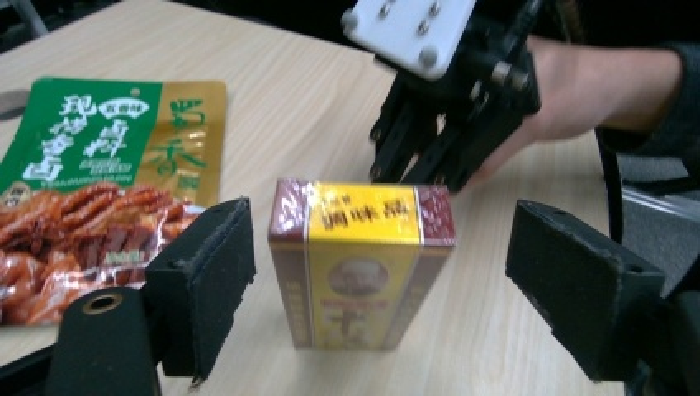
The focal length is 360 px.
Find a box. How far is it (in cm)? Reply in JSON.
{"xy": [360, 236], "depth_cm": 11.0}
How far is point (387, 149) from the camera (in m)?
0.203
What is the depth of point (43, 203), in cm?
24.1
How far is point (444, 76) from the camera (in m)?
0.167
